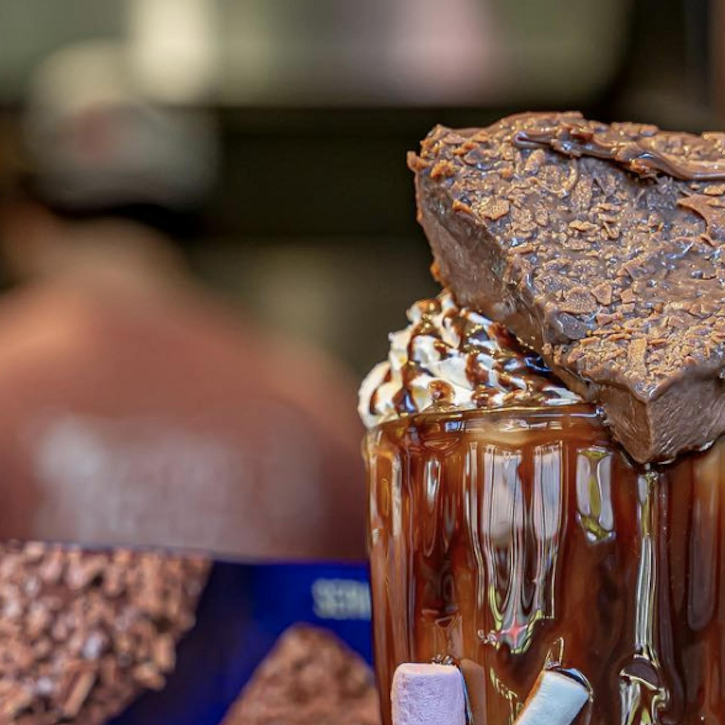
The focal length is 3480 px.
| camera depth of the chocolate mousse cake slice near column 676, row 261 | 65.3 cm |
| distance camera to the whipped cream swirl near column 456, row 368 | 66.1 cm |
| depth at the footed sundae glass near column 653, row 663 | 64.7 cm |
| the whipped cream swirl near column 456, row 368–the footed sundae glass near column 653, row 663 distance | 6.9 cm |
